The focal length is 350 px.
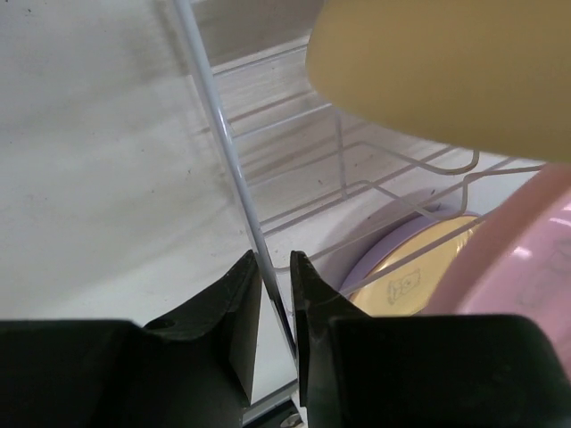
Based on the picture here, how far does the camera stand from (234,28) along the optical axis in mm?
159

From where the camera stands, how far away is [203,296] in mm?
94

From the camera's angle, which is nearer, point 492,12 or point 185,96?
point 492,12

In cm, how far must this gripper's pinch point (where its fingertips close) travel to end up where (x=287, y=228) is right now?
10.8

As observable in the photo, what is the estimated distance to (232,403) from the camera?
3.24 inches

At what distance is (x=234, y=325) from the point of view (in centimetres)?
8.4

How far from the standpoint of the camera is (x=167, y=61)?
155 mm

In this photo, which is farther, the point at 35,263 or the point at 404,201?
the point at 404,201

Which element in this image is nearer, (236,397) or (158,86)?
(236,397)

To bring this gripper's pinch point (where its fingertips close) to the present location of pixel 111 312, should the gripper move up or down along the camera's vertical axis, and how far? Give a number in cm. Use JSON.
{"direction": "down", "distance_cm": 4.5}

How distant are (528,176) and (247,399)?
1.313 feet

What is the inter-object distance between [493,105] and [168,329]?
0.242 feet

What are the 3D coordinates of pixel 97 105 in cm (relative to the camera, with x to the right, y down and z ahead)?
(-8.4, -5.0, 15.3)

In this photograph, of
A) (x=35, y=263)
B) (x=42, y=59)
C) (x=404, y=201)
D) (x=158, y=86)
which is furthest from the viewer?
(x=404, y=201)

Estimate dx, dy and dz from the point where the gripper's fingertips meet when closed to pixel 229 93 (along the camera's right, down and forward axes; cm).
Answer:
(-2.4, -8.0, 2.7)

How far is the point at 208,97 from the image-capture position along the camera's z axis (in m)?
0.168

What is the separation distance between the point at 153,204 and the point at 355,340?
183mm

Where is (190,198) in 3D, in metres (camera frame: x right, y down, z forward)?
(-0.057, -0.012, 0.204)

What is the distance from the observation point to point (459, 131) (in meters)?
0.067

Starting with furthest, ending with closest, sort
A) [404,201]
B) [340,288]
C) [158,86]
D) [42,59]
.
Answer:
[340,288]
[404,201]
[158,86]
[42,59]

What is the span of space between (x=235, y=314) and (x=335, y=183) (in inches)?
7.05

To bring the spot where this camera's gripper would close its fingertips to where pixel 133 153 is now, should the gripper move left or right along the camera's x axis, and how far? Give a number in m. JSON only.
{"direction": "left", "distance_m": 0.071}

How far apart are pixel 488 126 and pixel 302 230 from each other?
0.673 feet

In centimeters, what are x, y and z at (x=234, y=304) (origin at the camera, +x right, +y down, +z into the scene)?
(-1.4, 2.2, 8.8)

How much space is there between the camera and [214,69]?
0.167 metres

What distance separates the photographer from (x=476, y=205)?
364mm

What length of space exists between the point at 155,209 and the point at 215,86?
77 mm
